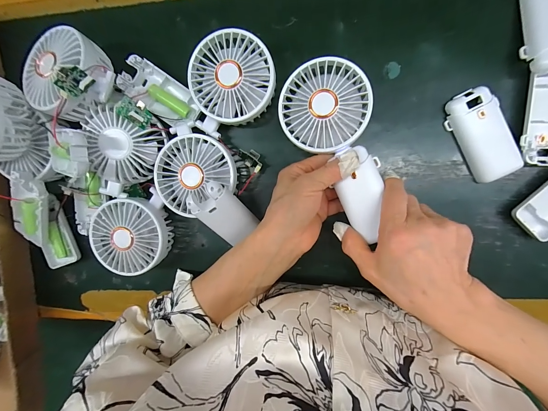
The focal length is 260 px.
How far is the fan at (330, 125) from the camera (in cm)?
25.5
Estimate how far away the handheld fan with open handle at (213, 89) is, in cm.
27.7
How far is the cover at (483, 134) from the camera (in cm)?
26.3
